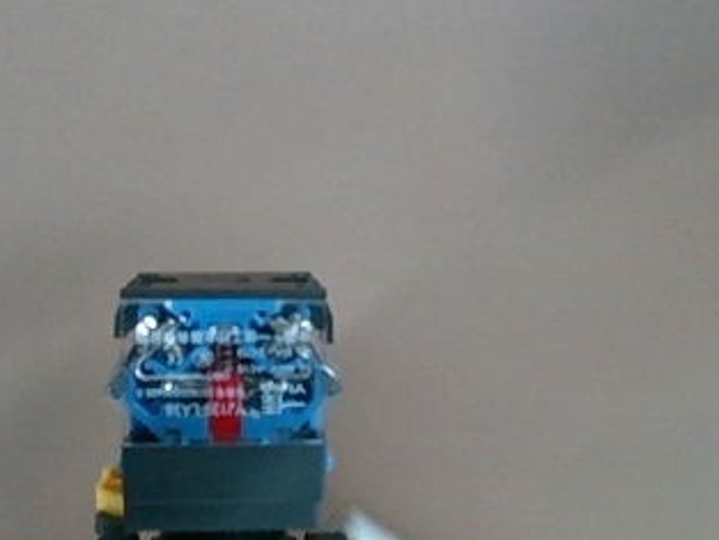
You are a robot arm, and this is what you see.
Prompt: distance camera pixel 504,33
Report lengths in centimeters.
Response: From the lens, pixel 504,33 is about 40.4 centimeters away.

Prompt: Depth reading at pixel 437,35 in centimeters?
Response: The distance between the camera and pixel 437,35 comes out to 40.1 centimeters.

Prompt: Range to pixel 412,504 in centimeters?
Response: The range from the camera to pixel 412,504 is 46.5 centimeters.

Prompt: How far from pixel 437,35 is pixel 168,283 in centimeters?
Response: The vector from pixel 168,283 to pixel 437,35 has a length of 28.6 centimeters.

